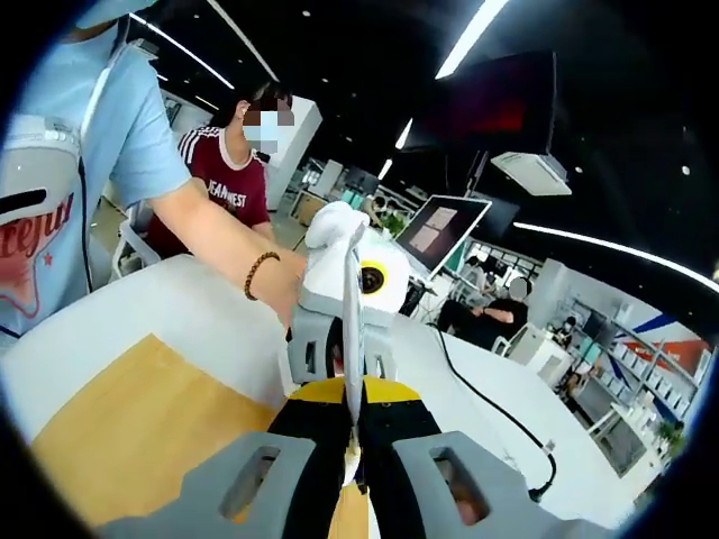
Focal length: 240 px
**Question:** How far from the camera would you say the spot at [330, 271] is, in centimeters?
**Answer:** 15.3 cm.

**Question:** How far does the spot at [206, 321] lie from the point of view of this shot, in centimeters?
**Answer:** 24.0 cm.

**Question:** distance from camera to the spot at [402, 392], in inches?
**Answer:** 3.4 in.

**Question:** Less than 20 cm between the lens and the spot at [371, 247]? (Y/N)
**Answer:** Y.

